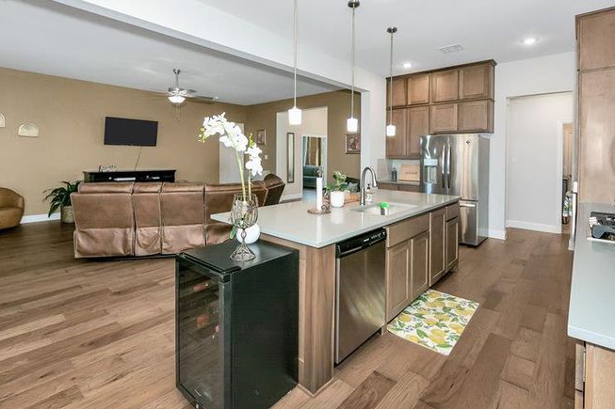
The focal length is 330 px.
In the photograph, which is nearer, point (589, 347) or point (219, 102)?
point (589, 347)

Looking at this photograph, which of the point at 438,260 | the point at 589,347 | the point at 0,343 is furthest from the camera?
the point at 438,260

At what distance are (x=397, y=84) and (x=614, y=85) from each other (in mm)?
3430

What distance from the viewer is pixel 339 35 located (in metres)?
3.88

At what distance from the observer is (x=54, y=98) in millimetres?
6501

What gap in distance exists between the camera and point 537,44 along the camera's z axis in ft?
13.1

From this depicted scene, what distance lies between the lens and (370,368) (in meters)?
2.16

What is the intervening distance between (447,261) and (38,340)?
3.59m

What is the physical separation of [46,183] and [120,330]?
220 inches

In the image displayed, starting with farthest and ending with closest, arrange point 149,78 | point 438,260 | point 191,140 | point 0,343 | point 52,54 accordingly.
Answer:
point 191,140 → point 149,78 → point 52,54 → point 438,260 → point 0,343

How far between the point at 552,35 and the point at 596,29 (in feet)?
3.45

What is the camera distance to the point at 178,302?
184 cm

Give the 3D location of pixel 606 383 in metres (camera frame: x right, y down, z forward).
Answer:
(0.76, 0.45, 0.83)

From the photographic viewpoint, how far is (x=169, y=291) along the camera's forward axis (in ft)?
11.0

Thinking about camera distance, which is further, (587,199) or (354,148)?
(354,148)

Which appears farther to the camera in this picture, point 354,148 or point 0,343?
point 354,148

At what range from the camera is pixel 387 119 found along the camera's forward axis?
19.8 feet

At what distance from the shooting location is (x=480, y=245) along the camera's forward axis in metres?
4.83

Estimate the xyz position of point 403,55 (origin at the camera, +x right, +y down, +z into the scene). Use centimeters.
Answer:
(142, -221, 453)

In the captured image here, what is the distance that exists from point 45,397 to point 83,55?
4.97 m

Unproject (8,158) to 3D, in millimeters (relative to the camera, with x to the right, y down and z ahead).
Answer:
(-5452, -885, 6213)

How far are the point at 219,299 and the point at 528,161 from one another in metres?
6.16

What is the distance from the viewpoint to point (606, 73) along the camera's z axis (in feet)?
8.86
